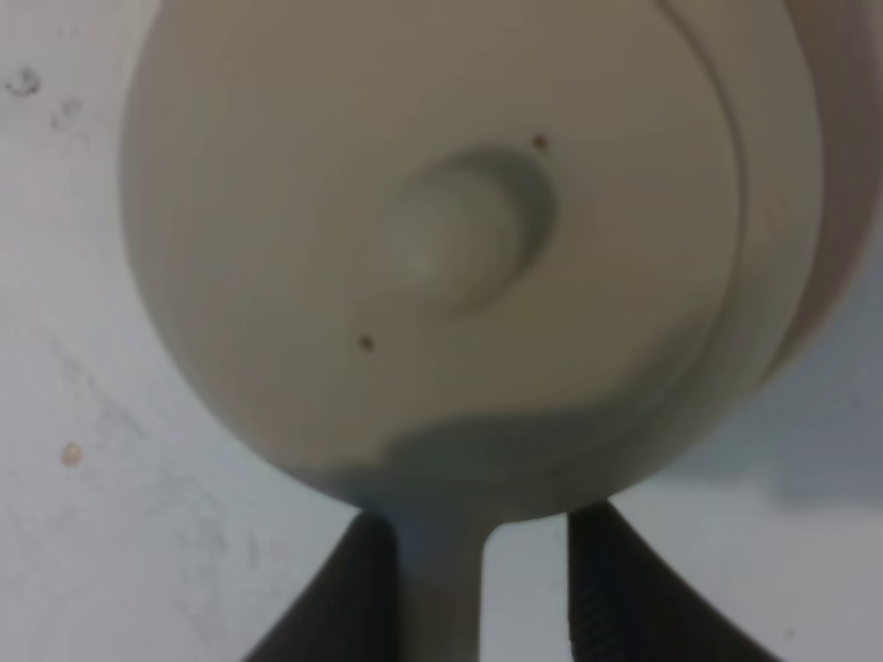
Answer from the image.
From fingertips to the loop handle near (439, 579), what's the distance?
1.4 cm

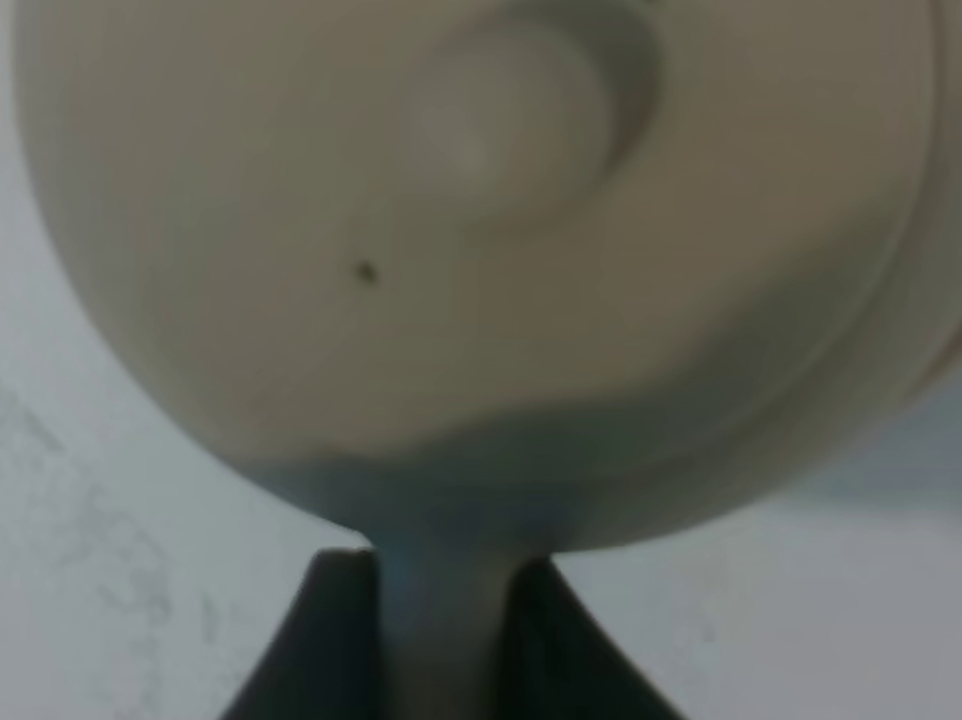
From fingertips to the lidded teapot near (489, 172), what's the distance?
4.5 cm

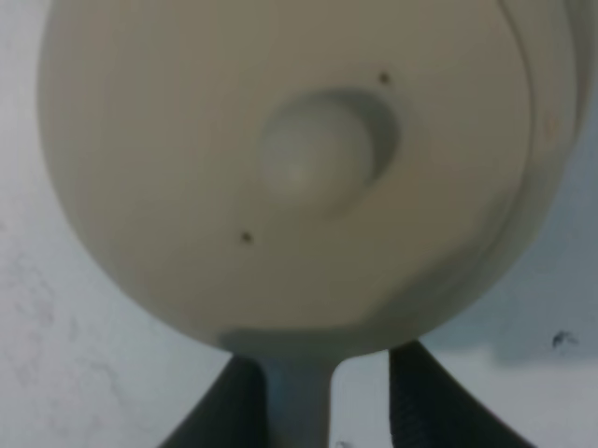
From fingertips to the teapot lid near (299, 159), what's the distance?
5.7 cm

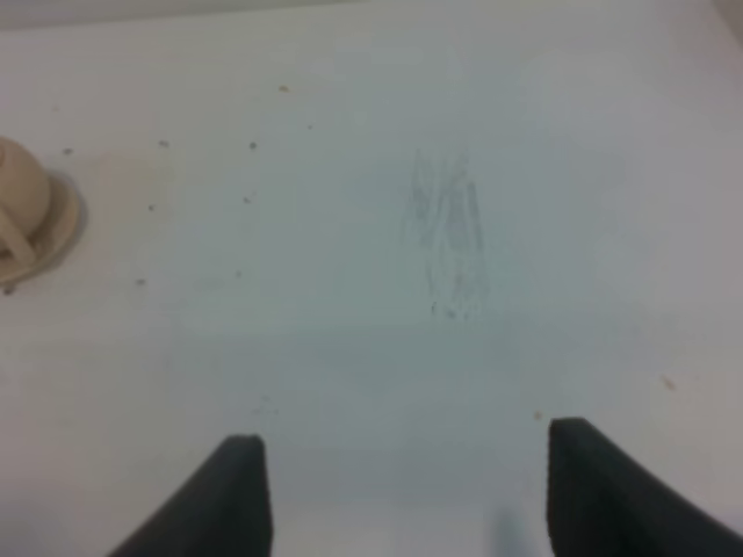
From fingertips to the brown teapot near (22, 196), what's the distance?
34.7 cm

